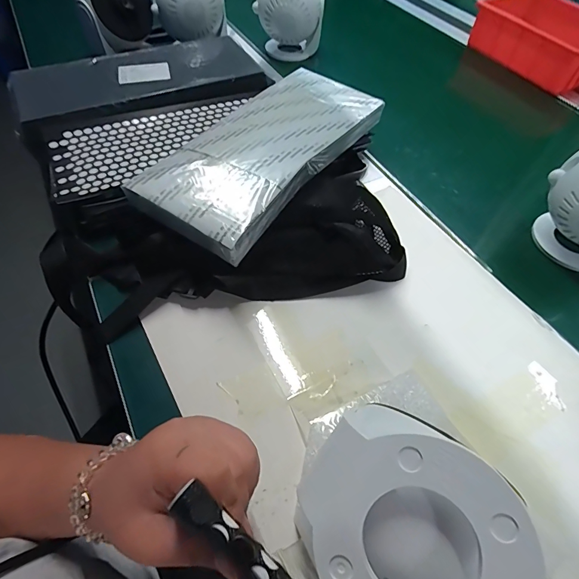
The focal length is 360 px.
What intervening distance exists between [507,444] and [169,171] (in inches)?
15.32

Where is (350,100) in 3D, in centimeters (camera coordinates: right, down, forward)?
(7.9, -24.5, 47.2)

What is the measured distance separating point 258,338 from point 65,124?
1.180 ft

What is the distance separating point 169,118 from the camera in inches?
18.54

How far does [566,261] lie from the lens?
1.390 ft

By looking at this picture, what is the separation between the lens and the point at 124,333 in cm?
35.2

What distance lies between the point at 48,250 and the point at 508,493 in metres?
0.413

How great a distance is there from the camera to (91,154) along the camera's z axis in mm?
429

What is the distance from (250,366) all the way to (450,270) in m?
0.241

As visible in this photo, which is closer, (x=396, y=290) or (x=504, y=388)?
(x=504, y=388)

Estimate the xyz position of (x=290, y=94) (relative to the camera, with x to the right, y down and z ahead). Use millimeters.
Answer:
(1, -252, 468)

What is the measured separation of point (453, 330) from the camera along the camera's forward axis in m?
0.361

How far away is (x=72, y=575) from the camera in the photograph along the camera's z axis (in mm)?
236

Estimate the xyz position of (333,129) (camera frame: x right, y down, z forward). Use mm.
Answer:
(51, -183, 415)

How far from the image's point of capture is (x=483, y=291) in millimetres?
388

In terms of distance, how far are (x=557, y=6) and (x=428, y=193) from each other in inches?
24.43

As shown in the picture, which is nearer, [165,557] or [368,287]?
[165,557]

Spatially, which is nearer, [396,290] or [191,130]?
[396,290]

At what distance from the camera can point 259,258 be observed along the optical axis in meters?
0.365

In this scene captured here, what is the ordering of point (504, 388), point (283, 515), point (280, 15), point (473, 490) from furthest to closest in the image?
point (280, 15) → point (504, 388) → point (283, 515) → point (473, 490)

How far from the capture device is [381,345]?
347 mm

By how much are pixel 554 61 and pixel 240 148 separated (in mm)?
589

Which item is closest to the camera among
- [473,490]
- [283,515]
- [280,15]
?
[473,490]
